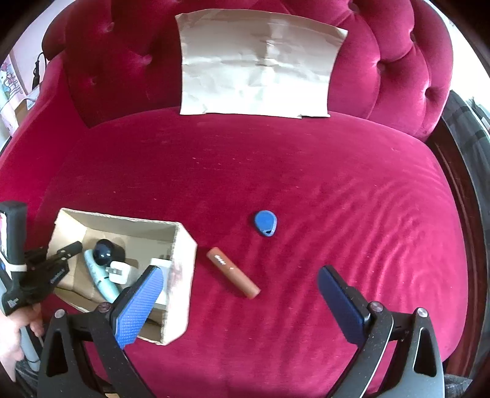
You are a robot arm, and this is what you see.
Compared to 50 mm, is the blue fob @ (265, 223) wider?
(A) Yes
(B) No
(B)
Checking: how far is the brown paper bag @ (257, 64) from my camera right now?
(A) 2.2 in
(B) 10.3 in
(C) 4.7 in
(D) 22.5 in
(B)
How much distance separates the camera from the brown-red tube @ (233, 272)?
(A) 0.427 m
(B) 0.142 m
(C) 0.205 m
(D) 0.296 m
(C)
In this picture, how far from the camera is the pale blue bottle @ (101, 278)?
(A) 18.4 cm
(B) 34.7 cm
(A)
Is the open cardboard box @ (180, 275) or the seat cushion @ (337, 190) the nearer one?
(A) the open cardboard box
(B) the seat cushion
(A)
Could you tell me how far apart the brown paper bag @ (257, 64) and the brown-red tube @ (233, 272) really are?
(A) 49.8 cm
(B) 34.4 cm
(B)
